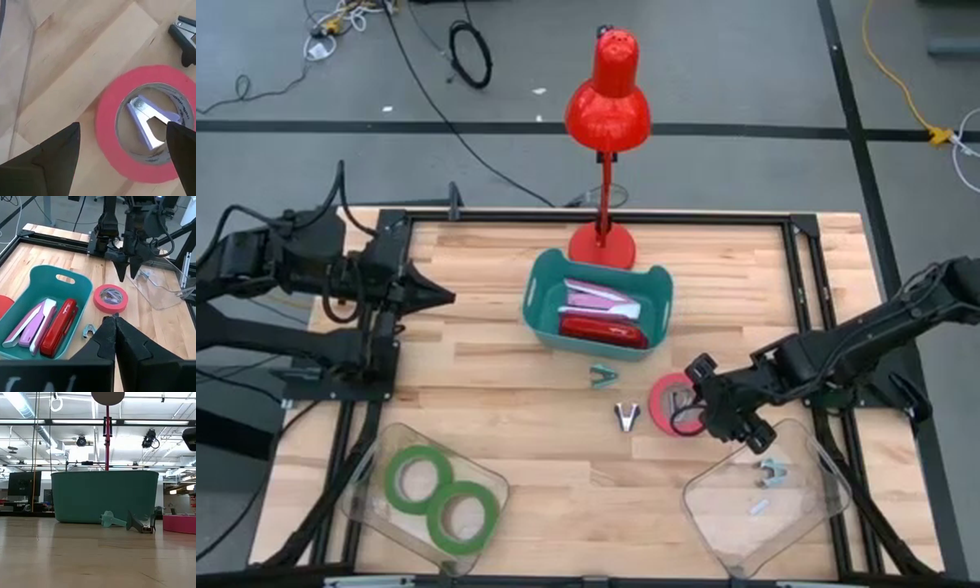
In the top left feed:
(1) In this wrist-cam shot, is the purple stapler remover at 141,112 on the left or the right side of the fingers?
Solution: right
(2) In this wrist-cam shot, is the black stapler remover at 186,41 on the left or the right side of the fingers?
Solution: right
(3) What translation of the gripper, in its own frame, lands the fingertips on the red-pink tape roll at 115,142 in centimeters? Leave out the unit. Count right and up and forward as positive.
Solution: -0.4, -4.1, 4.7
